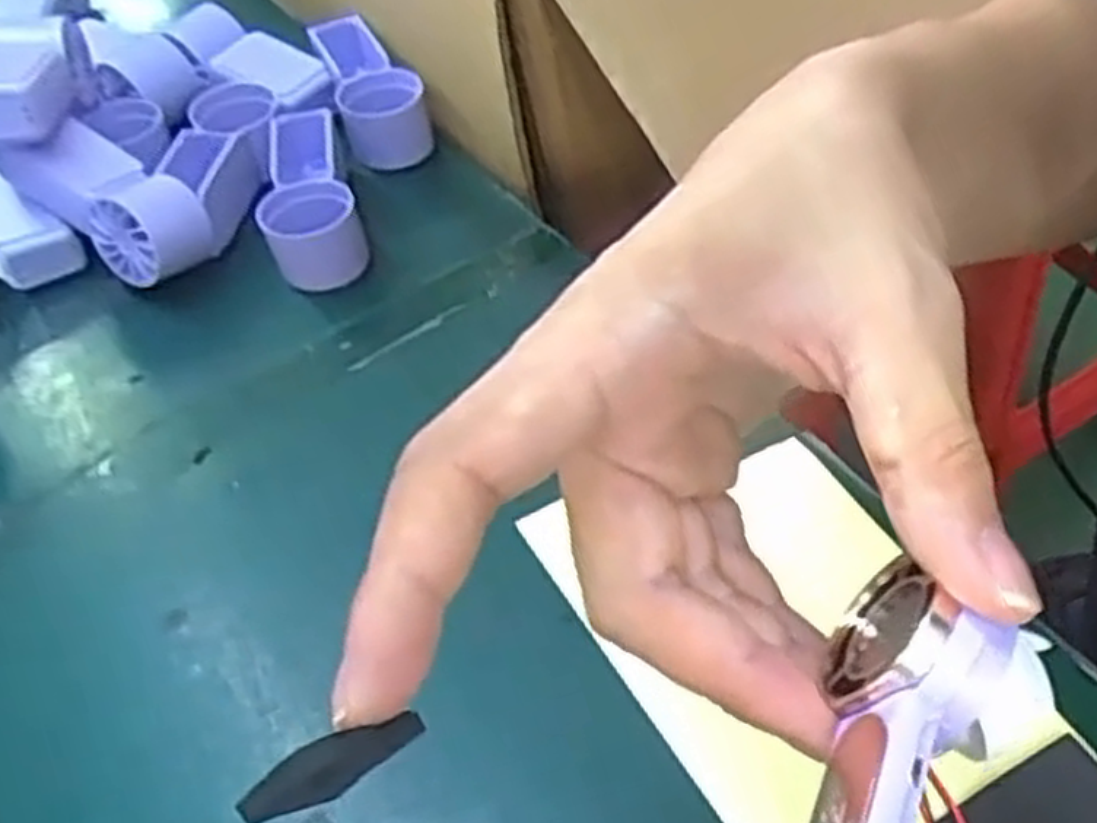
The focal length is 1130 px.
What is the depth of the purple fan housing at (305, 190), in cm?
50.1
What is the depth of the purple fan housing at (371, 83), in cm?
54.6
